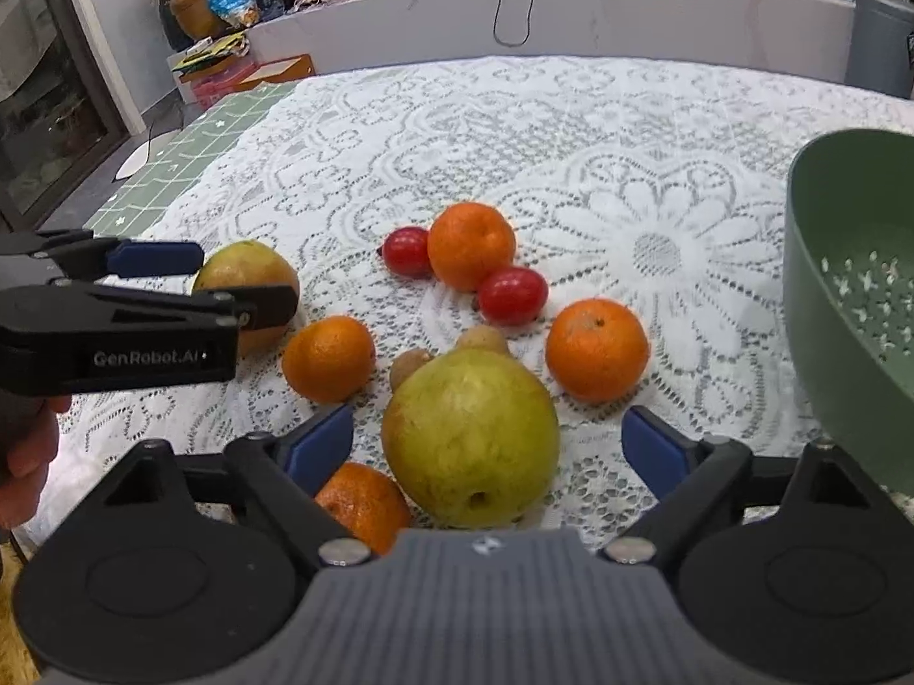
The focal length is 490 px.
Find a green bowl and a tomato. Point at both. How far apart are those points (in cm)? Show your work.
Green bowl: pixel (898, 232), depth ≈ 21.1 cm
Tomato: pixel (512, 296), depth ≈ 23.4 cm
Gap across the image ≈ 23.5 cm
Depth gap = 23.4 − 21.1 = 2.3 cm
Straight-line distance = √(gap across the image² + depth gap²) = √(23.5² + 2.3²) = 23.6 cm
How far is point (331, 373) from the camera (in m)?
0.211
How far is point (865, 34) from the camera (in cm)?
99.6
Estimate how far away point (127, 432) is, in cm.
23.5
